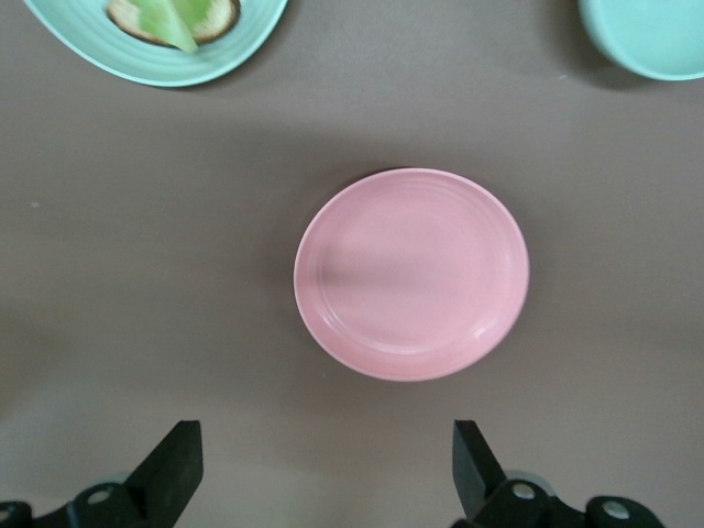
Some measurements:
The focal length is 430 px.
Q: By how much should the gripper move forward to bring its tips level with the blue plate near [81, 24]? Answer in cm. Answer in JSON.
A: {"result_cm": 15.7}
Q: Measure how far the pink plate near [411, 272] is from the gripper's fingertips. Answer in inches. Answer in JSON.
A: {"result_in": 9.2}
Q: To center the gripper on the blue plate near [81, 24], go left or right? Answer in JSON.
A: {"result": "left"}
